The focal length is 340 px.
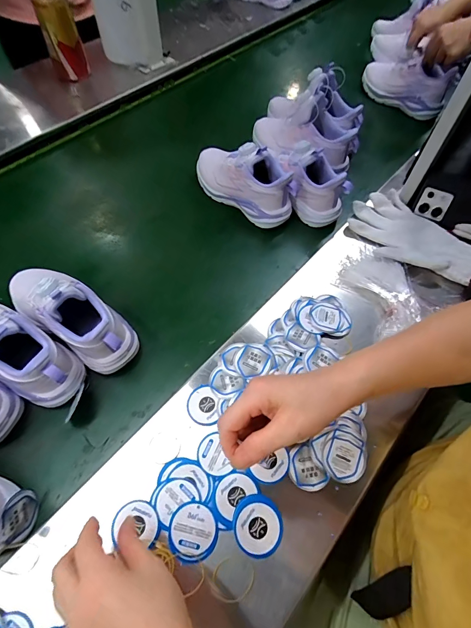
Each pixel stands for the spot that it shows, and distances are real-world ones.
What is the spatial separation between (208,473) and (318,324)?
234 mm

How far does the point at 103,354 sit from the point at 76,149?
1.495ft

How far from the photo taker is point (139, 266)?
1.796 ft

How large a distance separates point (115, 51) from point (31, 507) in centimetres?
92.1

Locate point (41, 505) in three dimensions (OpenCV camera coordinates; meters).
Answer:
(-0.219, 0.218, 0.382)

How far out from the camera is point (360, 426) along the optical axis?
15.30 inches

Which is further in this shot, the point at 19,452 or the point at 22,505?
the point at 19,452

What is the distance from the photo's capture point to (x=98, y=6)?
28.50 inches

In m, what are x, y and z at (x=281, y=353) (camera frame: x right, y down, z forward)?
(0.060, 0.051, 0.434)

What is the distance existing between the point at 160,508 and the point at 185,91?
2.932ft

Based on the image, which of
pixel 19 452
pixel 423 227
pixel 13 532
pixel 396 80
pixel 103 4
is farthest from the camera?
pixel 396 80

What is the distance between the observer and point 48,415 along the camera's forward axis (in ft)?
1.409

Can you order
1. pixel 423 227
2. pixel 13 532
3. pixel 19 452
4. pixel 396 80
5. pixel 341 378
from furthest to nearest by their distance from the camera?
pixel 396 80
pixel 423 227
pixel 19 452
pixel 13 532
pixel 341 378

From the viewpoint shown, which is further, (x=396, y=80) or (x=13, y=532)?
(x=396, y=80)

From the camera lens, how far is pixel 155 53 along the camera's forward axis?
797 millimetres

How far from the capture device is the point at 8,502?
0.346 m

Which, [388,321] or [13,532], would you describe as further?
[388,321]

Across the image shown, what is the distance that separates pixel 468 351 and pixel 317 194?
1.141 ft

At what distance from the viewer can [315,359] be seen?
423 millimetres

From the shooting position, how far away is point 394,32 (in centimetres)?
92.6

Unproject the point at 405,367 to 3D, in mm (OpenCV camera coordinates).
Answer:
(149, 47, 290)

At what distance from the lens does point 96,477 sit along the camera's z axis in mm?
385

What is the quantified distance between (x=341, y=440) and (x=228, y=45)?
3.463 ft
